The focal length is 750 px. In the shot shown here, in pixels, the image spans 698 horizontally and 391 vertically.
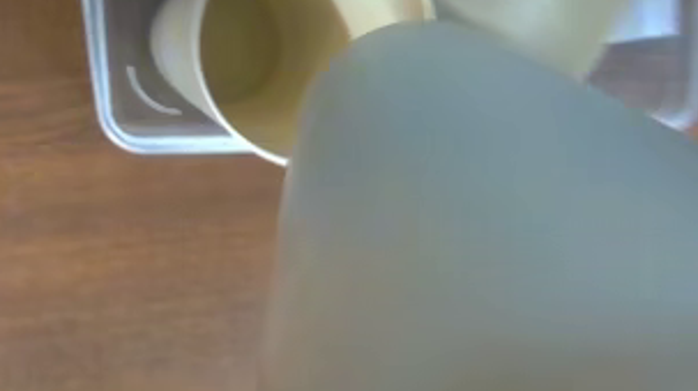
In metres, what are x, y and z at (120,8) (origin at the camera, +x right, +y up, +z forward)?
(-0.127, 0.105, 0.404)

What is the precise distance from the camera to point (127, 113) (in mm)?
411

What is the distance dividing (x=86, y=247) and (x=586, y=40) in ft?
0.962

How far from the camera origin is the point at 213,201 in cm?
43.2

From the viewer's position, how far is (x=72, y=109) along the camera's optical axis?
1.312ft

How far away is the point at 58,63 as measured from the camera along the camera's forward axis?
0.395 metres

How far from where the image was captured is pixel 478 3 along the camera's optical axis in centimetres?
44.2

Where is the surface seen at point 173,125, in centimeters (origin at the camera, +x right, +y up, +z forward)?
(-10.0, 4.0, 41.9)

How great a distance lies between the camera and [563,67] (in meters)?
0.414

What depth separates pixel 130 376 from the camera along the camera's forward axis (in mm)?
421

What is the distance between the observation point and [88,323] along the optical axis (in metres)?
0.411

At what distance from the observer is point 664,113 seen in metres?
0.533

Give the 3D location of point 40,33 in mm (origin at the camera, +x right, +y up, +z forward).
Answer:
(-169, 89, 391)
